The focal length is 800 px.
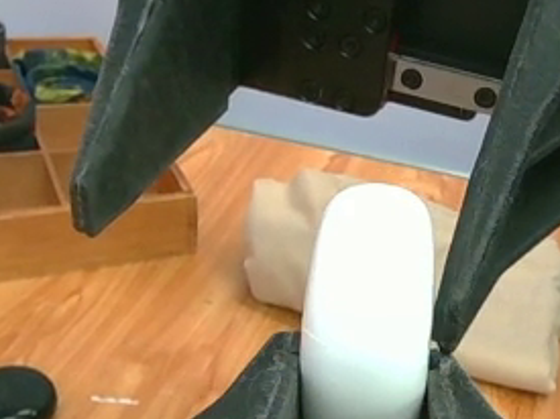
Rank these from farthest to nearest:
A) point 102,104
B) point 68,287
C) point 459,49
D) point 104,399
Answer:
1. point 68,287
2. point 104,399
3. point 459,49
4. point 102,104

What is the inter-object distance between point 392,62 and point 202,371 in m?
0.319

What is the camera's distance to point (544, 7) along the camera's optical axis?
0.458 ft

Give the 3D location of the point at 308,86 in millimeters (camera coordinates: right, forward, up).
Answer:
(8, 210, 32)

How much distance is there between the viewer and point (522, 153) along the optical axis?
0.136 metres

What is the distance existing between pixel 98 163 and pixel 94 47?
70.6 centimetres

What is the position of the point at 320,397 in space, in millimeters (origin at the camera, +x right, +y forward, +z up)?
(6, 117, -28)

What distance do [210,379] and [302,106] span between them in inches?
17.10

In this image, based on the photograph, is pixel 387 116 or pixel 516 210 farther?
pixel 387 116

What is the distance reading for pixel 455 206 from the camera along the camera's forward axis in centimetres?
68.7

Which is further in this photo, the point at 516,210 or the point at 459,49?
the point at 459,49

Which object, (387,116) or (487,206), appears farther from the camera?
(387,116)

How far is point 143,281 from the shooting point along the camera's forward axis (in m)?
0.557

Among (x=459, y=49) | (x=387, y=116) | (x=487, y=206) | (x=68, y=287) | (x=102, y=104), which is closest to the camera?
(x=487, y=206)

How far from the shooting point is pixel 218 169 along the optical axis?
0.715 meters

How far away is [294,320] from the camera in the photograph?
530mm

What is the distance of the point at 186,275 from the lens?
0.568 m

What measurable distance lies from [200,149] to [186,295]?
0.228 meters

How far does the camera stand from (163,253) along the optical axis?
58.3cm

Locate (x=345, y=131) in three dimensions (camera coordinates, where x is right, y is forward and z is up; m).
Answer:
(0.070, 0.846, 0.082)

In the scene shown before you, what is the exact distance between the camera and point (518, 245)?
15.6cm

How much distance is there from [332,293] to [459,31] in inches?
4.11

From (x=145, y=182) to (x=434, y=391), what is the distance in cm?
8.5
